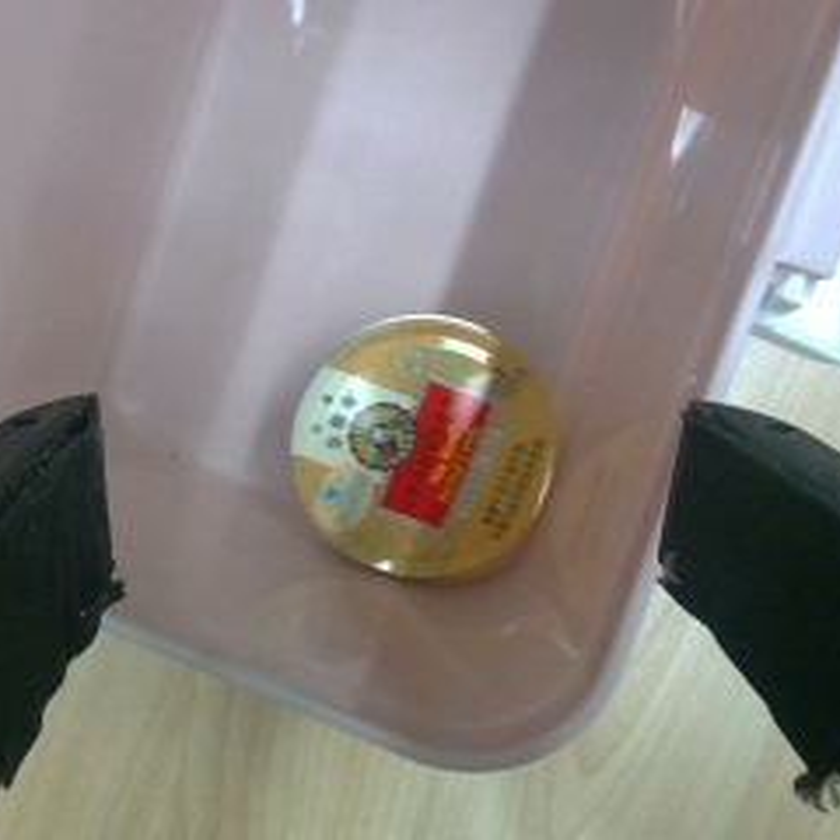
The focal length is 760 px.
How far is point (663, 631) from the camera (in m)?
0.240
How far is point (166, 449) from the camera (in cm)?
25.9
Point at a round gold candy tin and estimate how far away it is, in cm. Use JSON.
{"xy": [425, 425], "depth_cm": 22.9}
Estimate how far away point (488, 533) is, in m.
0.226
